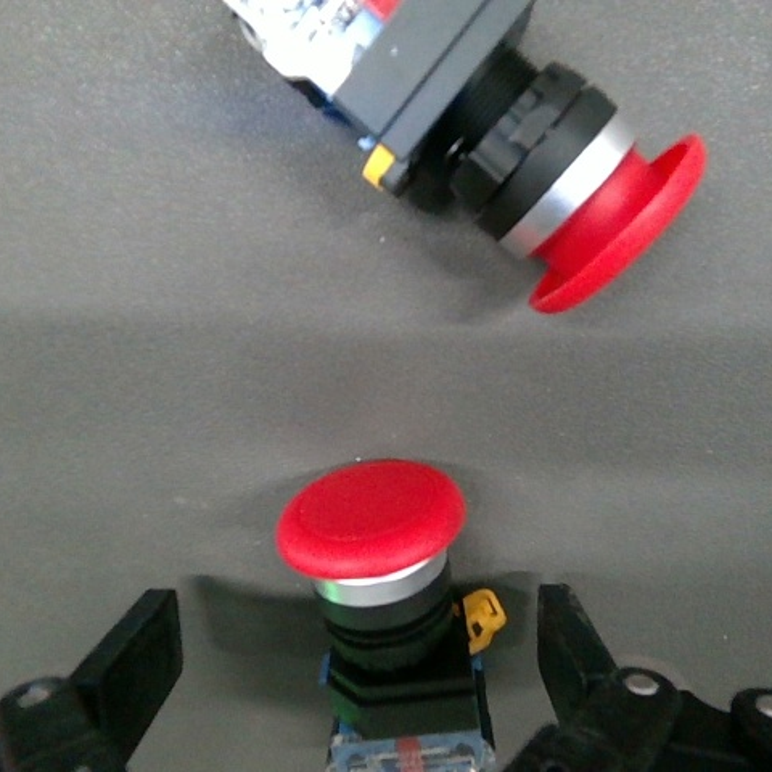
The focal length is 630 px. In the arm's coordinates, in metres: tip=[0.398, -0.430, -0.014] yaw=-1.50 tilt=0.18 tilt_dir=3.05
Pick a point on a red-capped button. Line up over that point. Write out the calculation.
Red-capped button: pixel (372, 523)
Where the gripper would land: (361, 628)
Gap right in the image ≈ 0.006 m
Gap up in the image ≈ 0.049 m
Image right, in the arm's axes = (cos(yaw), sin(yaw)) = (cos(-1.50), sin(-1.50)) = (0.071, -0.997)
Image up, in the arm's axes = (-sin(yaw), cos(yaw)) = (0.997, 0.071)
Move = gap right * image right + gap up * image up = 0.006 * (0.071, -0.997) + 0.049 * (0.997, 0.071) = (0.049, -0.003) m
Goal = tip + move = (0.398, -0.430) + (0.049, -0.003) = (0.447, -0.433) m
Length of the move = sqrt(0.049^2 + (-0.003)^2) = 0.049 m
Lined up before moving (within 0.02 m)? 0.049 >= 0.02, so no
